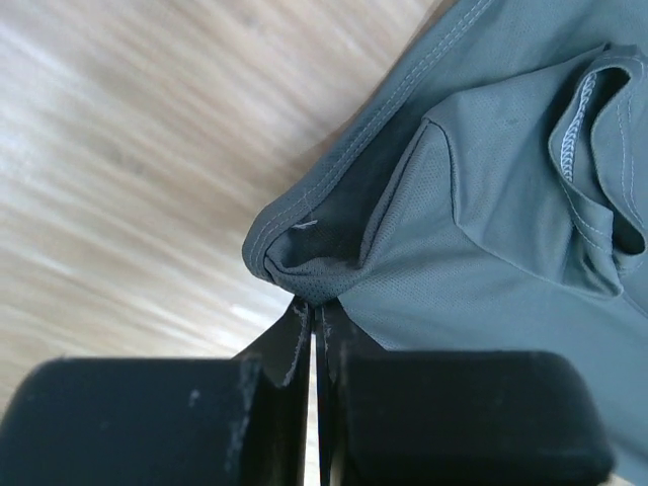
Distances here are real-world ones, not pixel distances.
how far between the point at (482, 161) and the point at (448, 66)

The vector from the point at (482, 161) to the point at (448, 66) has a length of 4.5 centimeters.

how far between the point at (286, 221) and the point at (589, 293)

The vector from the point at (286, 221) to the point at (589, 293) has a length of 18.9 centimeters.

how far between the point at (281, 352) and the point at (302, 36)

The vector from the point at (281, 352) to the point at (302, 36) has a length of 12.1 centimeters.

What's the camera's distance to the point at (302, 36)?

The depth at the point at (302, 36) is 15.0 centimeters.

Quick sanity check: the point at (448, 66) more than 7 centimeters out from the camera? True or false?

True.

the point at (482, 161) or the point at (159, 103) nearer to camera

In the depth comparison of the point at (482, 161) and the point at (159, 103), the closer one is the point at (159, 103).

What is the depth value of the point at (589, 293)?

The distance between the lens and the point at (589, 293) is 23.1 centimeters.

